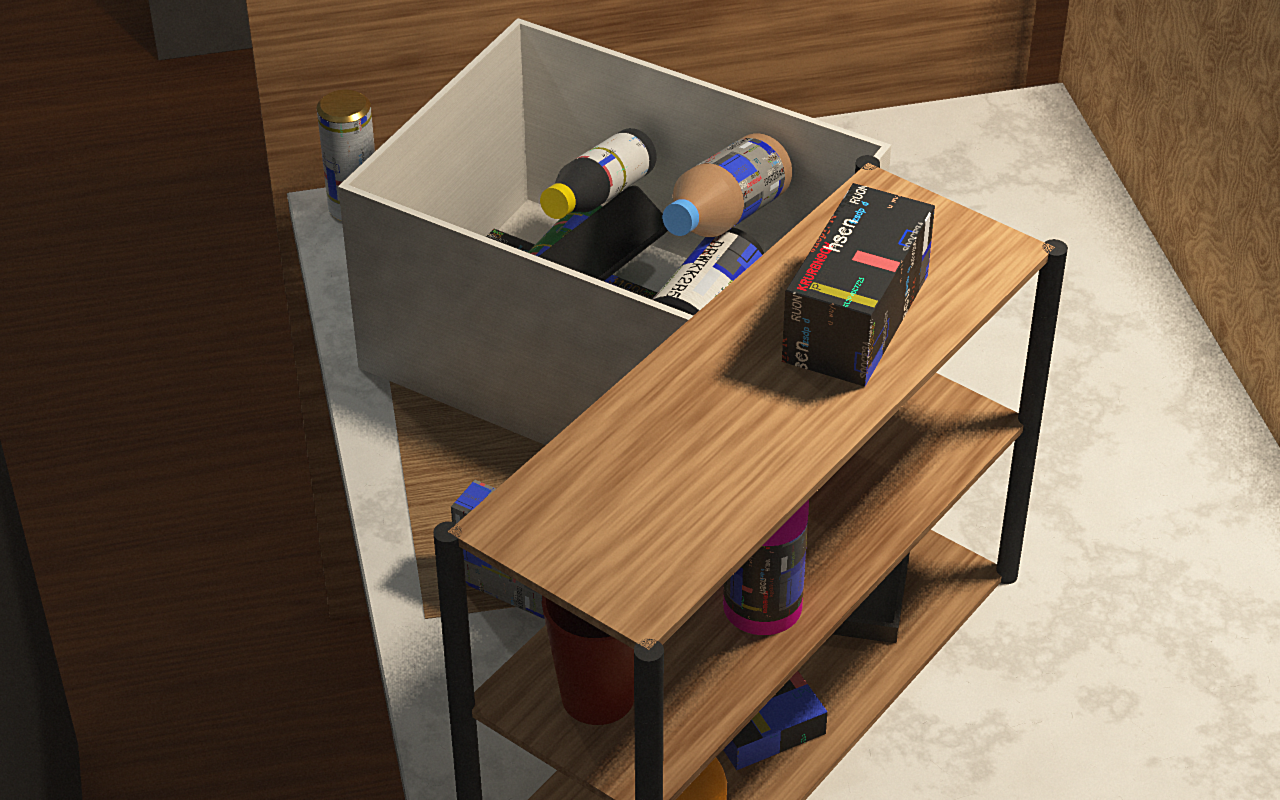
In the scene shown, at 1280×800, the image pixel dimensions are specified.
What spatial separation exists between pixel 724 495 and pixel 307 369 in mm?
1285

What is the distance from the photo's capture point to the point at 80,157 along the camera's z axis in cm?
390.6

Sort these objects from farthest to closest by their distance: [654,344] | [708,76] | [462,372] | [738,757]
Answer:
[708,76], [462,372], [654,344], [738,757]

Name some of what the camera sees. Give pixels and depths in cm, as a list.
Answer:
- can [343,139]: 241.4 cm

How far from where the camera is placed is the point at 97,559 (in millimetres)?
3274

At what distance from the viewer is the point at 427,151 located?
2.290 metres

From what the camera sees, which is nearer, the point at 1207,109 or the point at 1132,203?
the point at 1207,109

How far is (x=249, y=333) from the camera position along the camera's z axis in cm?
360.0

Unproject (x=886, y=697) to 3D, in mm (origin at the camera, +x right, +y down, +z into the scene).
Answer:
(204, 246, 2029)

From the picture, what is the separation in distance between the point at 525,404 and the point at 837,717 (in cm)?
43.1

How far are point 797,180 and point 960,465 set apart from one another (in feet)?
1.429

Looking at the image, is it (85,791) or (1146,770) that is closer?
(1146,770)

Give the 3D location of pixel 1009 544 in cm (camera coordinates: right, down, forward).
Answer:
(31.6, 12.4, 209.7)

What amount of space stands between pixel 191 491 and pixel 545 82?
1.186 meters

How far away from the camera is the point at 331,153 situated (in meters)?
2.430

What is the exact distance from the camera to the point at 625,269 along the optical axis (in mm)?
2432

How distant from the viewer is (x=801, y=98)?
9.121ft

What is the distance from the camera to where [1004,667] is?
2.063m
